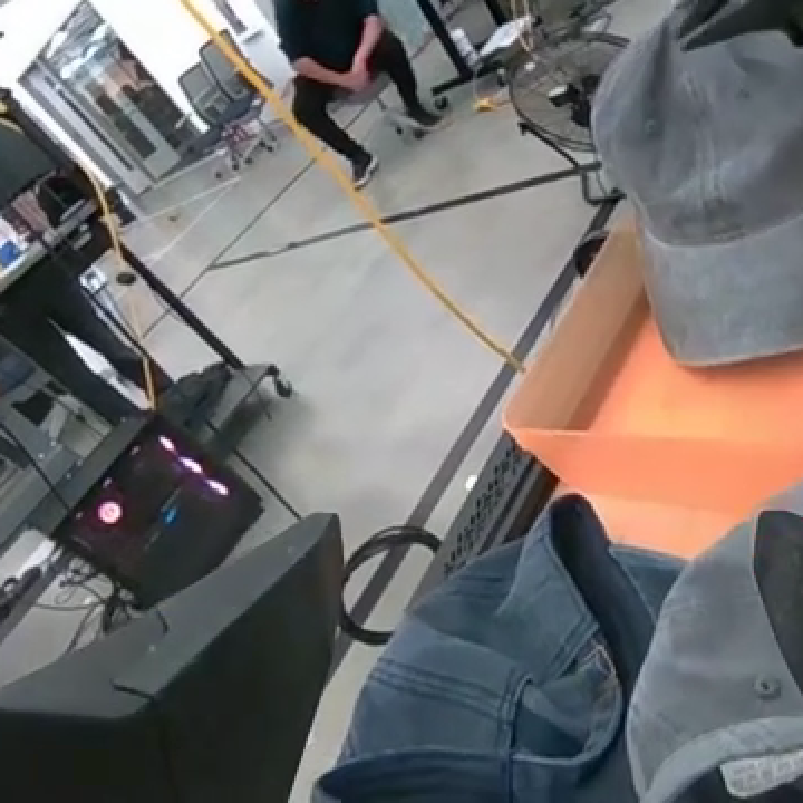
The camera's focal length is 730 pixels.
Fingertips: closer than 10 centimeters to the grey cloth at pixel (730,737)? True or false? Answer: False
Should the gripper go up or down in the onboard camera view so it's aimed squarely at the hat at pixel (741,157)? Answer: Up
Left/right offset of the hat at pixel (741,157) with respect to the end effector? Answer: Right: 13.4 centimeters
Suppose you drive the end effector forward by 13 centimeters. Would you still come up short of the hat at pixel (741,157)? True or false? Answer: True
